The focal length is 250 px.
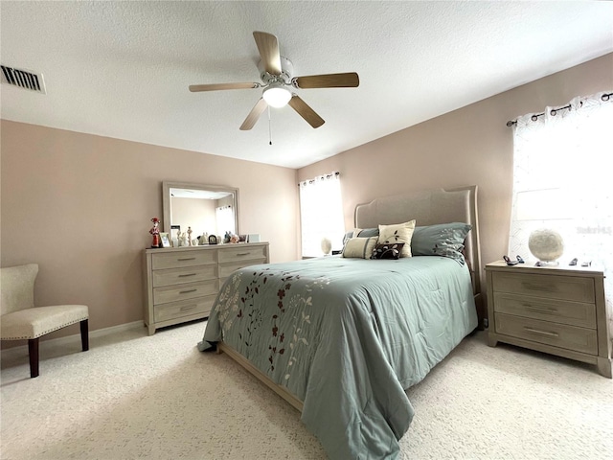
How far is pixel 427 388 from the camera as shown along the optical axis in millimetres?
1626

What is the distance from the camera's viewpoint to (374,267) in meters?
1.88

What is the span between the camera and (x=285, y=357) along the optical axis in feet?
4.88

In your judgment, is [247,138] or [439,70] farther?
[247,138]

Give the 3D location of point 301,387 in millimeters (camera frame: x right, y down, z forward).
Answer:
(-29, 854, 1332)

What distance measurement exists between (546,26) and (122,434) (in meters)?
3.69

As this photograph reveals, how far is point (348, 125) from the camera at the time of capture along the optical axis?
3113 millimetres

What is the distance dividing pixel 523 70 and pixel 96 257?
15.9 ft

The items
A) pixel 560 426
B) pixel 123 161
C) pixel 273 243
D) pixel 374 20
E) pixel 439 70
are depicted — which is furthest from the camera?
pixel 273 243

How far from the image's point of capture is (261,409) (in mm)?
1508

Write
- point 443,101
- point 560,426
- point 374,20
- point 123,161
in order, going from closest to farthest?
point 560,426 < point 374,20 < point 443,101 < point 123,161

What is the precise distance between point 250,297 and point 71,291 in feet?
8.01

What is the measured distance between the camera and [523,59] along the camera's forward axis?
6.62ft

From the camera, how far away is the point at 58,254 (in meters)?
2.75

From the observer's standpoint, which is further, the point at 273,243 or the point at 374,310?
the point at 273,243

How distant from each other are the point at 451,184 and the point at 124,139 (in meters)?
4.11

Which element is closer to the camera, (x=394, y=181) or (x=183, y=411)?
(x=183, y=411)

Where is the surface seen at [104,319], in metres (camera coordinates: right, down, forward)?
(-2.44, 1.08, 2.97)

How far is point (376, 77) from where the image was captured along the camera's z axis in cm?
216

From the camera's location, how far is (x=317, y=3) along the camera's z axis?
57.0 inches

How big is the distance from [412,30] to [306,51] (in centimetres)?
73

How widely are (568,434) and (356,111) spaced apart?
115 inches

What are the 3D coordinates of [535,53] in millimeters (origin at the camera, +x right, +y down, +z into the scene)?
(1816, -1399, 1945)
